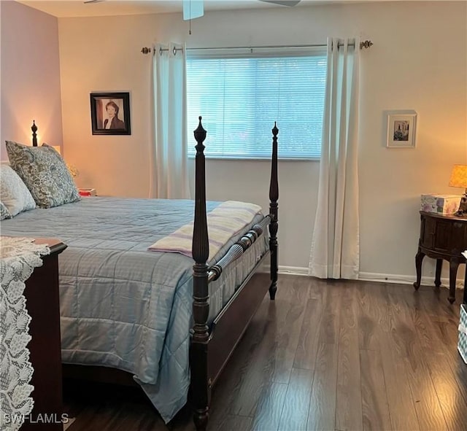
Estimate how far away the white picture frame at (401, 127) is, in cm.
424.6
